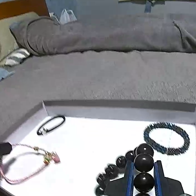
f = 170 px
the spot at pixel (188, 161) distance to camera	6.4 inches
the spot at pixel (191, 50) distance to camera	22.5 inches
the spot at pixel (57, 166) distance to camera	8.3 inches
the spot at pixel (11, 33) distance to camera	43.3 inches
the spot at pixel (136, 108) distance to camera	9.9 inches
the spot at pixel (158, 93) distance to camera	13.0 inches
